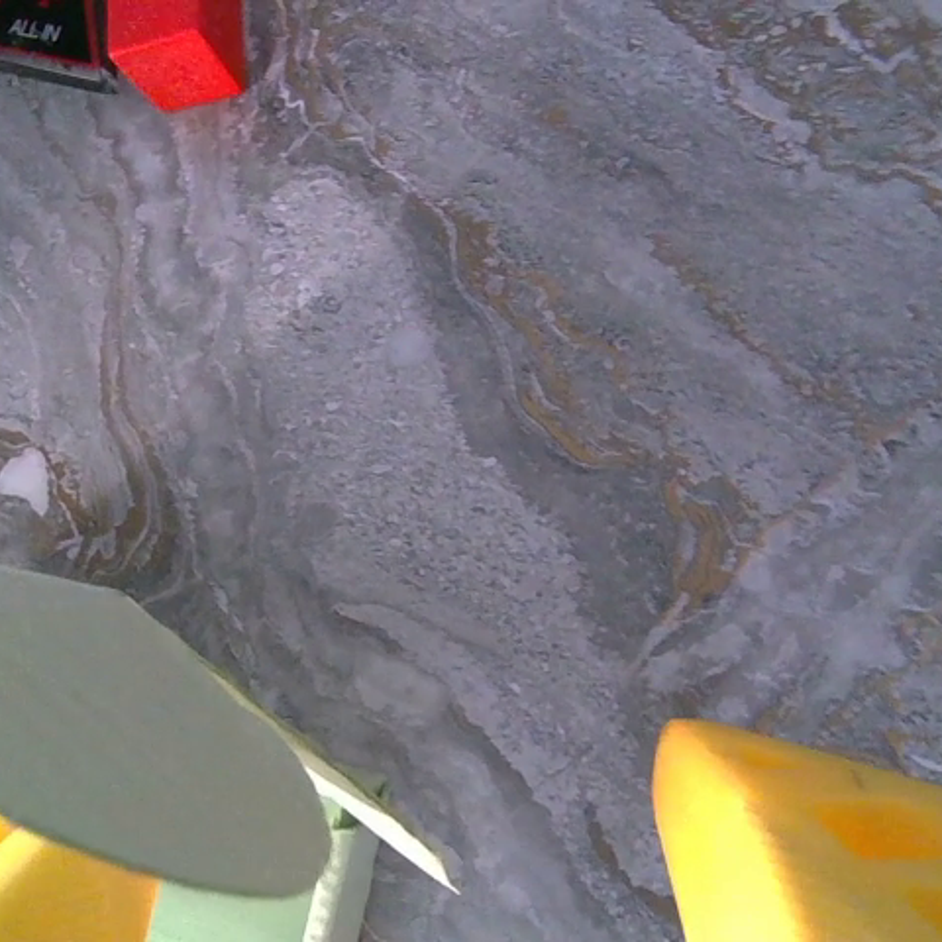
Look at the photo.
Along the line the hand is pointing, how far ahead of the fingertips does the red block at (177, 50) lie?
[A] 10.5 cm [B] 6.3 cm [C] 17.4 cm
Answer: C
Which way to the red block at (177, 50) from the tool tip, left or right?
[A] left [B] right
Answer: A
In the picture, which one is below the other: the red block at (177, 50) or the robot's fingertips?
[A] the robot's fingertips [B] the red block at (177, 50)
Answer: A
